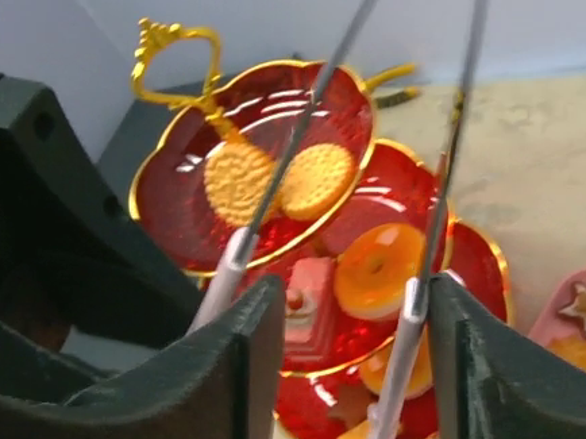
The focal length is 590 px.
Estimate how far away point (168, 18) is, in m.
0.82
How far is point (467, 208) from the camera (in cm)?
57.3
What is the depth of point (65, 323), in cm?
19.6
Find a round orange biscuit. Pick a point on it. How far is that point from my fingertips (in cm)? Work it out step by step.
Where the fingertips would meet: pixel (354, 285), depth ≈ 15.0 cm
Round orange biscuit: pixel (319, 174), depth ≈ 32.3 cm
Forward = object depth − fingertip depth = 32.3 − 15.0 = 17.3 cm
Right of the fingertips ≈ -2.1 cm
Down from the fingertips ≈ -4.3 cm
Total distance = √(forward² + right² + down²) = √(17.3² + (-2.1)² + (-4.3)²) = 17.9 cm
